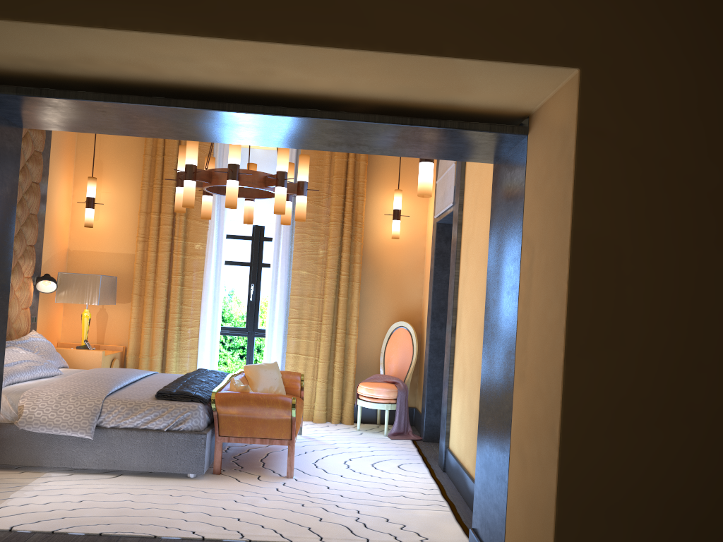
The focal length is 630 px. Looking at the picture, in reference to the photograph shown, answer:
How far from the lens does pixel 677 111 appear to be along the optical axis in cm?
221

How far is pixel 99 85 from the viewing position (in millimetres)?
2713

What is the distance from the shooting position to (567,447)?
2.16m

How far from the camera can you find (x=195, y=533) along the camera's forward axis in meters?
3.43

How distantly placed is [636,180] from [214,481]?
3.44 meters

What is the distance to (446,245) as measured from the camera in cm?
619

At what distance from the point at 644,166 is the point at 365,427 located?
4908mm

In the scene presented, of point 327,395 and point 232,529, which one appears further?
point 327,395

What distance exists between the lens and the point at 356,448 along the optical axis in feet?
18.5

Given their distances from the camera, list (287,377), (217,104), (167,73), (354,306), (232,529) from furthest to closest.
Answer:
(354,306) → (287,377) → (232,529) → (217,104) → (167,73)

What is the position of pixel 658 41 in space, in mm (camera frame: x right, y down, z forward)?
(1049, -856, 2212)

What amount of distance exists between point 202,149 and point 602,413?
5.56 metres

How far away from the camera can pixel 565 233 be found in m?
2.23

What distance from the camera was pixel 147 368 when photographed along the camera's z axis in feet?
21.7

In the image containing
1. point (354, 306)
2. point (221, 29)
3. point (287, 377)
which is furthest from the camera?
point (354, 306)

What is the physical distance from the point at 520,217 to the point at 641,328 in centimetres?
79

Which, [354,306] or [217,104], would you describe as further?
[354,306]

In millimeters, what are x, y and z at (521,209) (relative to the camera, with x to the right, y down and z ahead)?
(707, -331, 2769)

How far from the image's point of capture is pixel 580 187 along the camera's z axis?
2184 millimetres

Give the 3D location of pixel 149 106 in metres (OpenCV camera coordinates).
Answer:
(-0.91, -0.76, 2.67)

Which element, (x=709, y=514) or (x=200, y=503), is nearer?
(x=709, y=514)

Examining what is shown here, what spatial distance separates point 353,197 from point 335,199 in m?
0.20

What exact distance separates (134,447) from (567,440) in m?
3.24
